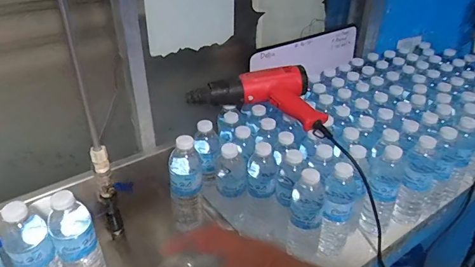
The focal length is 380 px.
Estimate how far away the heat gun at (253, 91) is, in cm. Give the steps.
Edges: (190, 91), (325, 123)
Real size ≈ 30.3 cm
Apparent size = √((325 - 190)² + (123 - 91)²) = 139 px
Depth = focal length × real size / apparent size = 380 × 30.3 / 139 = 82.8 cm
